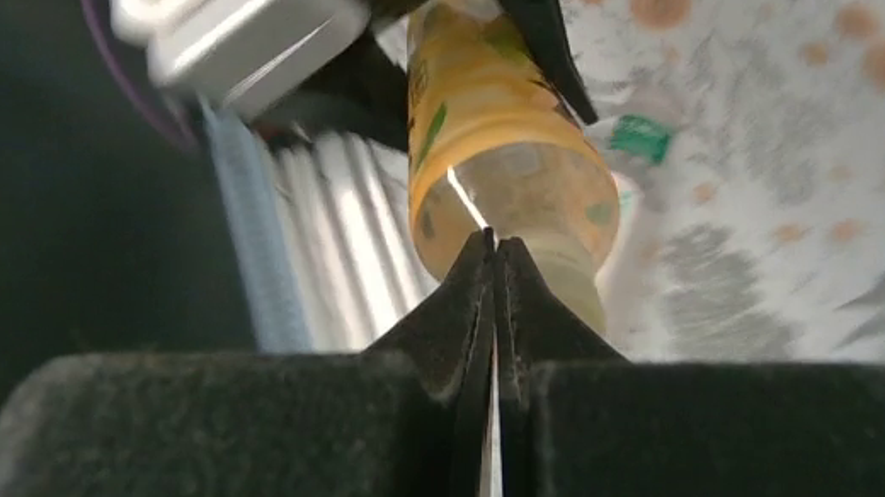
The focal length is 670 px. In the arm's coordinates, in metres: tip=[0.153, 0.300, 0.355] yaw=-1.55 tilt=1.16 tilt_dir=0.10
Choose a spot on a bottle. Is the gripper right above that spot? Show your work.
Bottle: pixel (499, 159)
Spot straight below the gripper: (597, 323)
Offset right in the image: about -0.003 m
Offset up in the image: about 0.025 m
Image right, in the arm's axes = (cos(yaw), sin(yaw)) = (cos(-1.55), sin(-1.55)) = (0.021, -1.000)
Image up, in the arm's axes = (-sin(yaw), cos(yaw)) = (1.000, 0.021)
Move = offset right * image right + offset up * image up = -0.003 * (0.021, -1.000) + 0.025 * (1.000, 0.021) = (0.025, 0.004) m
Goal = tip + move = (0.153, 0.300) + (0.025, 0.004) = (0.178, 0.304) m
Distance to move = sqrt(0.025^2 + 0.004^2) = 0.025 m
Lined up (within 0.02 m)? 0.025 >= 0.02, so no
